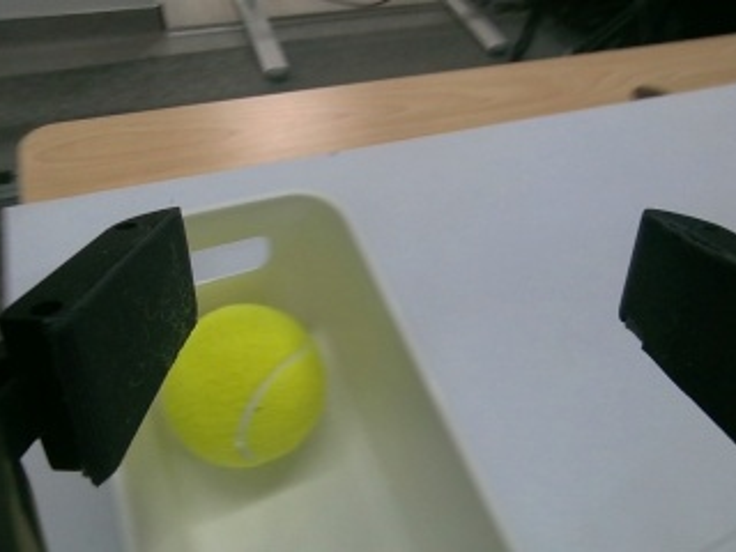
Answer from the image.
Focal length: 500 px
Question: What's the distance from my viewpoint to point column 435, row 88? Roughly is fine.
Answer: 45 centimetres.

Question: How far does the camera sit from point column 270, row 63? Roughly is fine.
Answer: 149 centimetres.

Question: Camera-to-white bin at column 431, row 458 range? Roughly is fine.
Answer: 17 centimetres.

